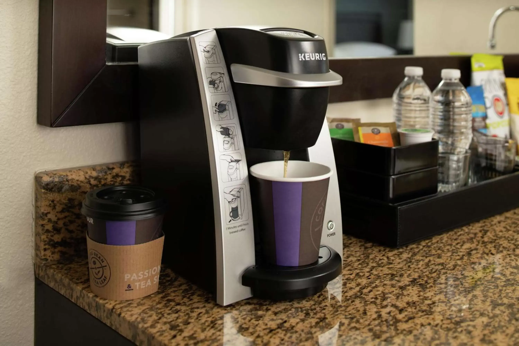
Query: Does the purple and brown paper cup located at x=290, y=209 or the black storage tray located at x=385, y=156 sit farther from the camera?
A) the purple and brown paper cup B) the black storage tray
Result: B
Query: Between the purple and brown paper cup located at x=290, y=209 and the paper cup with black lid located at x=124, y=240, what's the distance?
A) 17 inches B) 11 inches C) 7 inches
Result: C
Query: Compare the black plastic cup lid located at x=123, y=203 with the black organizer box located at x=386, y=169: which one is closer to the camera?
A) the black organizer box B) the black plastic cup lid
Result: B
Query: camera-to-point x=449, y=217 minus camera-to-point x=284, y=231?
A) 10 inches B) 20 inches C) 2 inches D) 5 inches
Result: A
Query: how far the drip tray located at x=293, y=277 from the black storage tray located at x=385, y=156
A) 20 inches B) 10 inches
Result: B
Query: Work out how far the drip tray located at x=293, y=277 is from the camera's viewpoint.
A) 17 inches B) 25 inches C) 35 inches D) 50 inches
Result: C
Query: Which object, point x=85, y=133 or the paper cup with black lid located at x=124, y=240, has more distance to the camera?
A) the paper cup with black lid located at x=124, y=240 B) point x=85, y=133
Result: B
